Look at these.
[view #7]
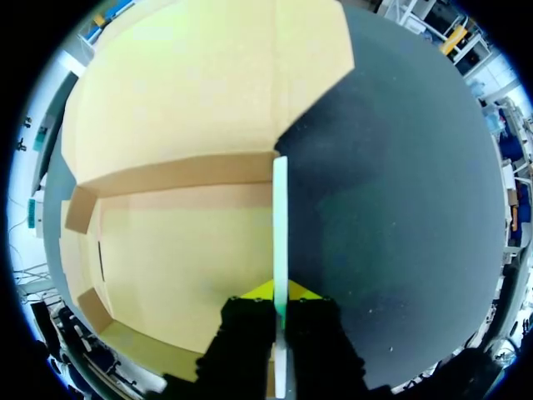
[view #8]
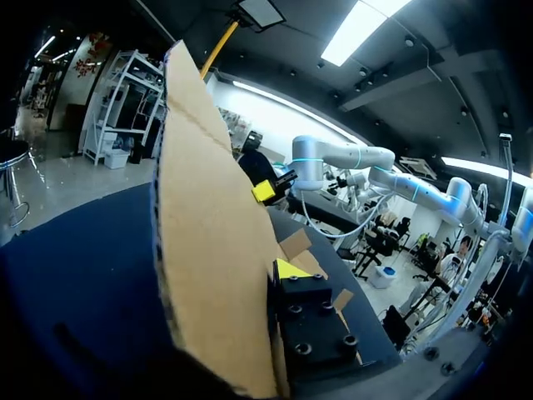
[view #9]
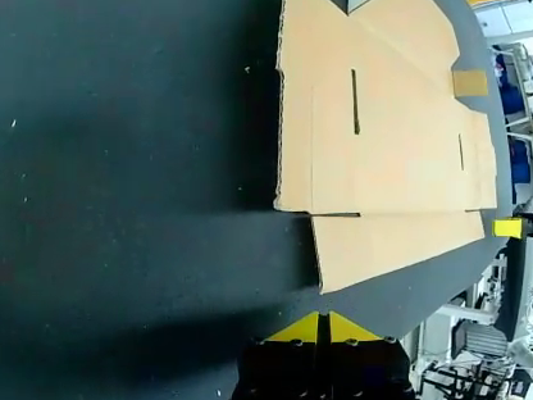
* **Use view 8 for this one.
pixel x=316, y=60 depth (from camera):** 2796 mm
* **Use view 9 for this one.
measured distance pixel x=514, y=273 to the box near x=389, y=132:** 1296 mm
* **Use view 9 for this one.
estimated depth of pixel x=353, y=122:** 146 mm
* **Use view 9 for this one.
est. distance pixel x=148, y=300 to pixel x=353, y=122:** 136 mm
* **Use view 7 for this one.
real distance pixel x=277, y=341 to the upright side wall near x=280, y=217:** 62 mm
